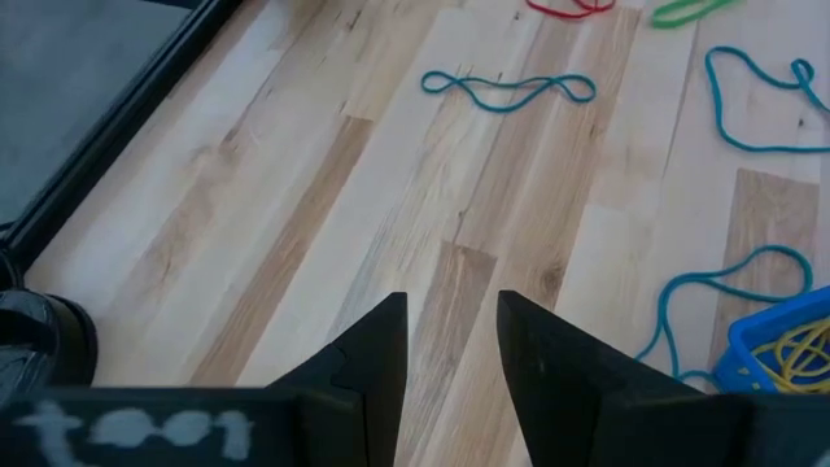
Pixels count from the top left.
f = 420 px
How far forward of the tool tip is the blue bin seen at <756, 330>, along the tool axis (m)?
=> Around 0.072 m.
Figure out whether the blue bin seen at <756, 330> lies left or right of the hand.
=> Right.
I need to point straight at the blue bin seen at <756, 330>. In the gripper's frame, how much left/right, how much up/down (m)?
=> Right: 0.148 m and down: 0.052 m.
